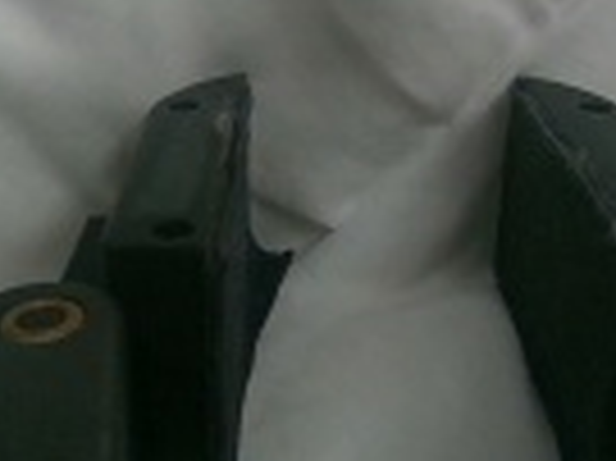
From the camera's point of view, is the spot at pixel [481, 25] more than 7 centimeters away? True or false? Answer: true
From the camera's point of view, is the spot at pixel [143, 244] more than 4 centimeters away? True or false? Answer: true
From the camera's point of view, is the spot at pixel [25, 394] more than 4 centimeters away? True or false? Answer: true
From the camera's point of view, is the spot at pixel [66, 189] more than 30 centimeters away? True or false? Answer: false
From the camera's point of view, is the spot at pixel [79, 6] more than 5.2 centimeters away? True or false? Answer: true
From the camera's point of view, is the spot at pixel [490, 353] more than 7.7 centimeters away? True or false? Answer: true
